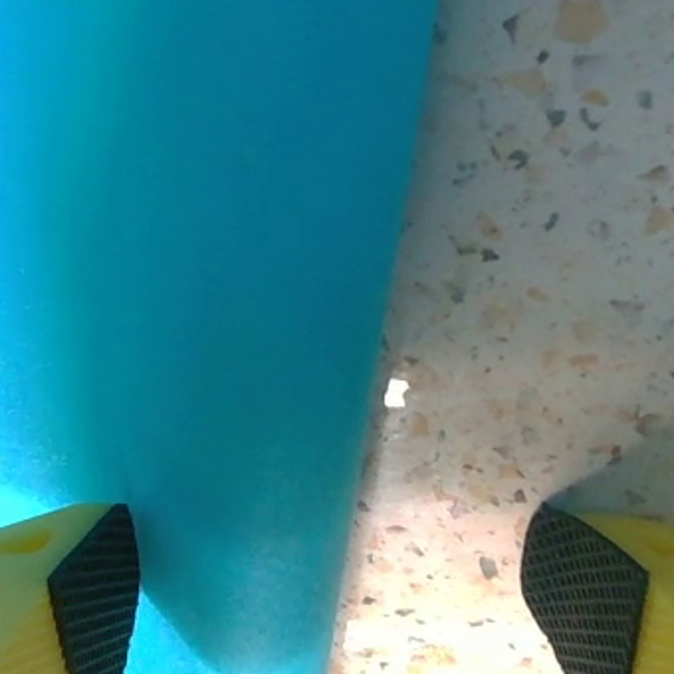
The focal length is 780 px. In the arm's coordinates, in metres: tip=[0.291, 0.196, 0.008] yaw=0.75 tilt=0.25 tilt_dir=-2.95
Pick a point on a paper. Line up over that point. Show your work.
Paper: at (78, 167)
Going straight down, the gripper lands at: (352, 526)
Offset right in the picture ≈ -0.031 m
Offset up in the picture ≈ 0.045 m
Picture right, in the arm's axes = (cos(yaw), sin(yaw)) = (cos(0.75), sin(0.75)) = (0.732, 0.682)
Picture up, in the arm's axes = (-sin(yaw), cos(yaw)) = (-0.682, 0.732)
Move = offset right × picture right + offset up × picture up = -0.031 × (0.732, 0.682) + 0.045 × (-0.682, 0.732) = (-0.053, 0.012) m
New position = tip + move = (0.291, 0.196) + (-0.053, 0.012) = (0.238, 0.208) m
Length of the move = √((-0.053)² + 0.012²) = 0.054 m
Lined up before the move (within 0.02 m)? 0.054 ≥ 0.02, so no
